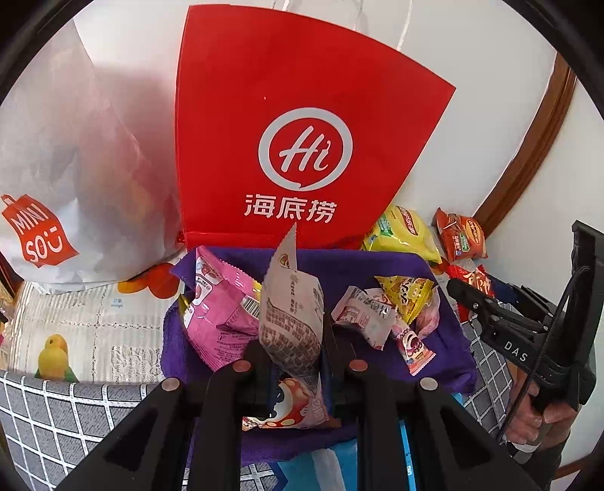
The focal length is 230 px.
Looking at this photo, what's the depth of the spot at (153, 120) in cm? 19.2 centimeters
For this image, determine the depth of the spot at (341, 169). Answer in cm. 20.3 centimeters
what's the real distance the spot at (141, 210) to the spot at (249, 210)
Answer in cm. 11.2 centimeters
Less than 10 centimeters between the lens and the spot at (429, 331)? no
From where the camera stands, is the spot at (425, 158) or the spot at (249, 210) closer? the spot at (249, 210)
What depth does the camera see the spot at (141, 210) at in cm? 18.7 centimeters
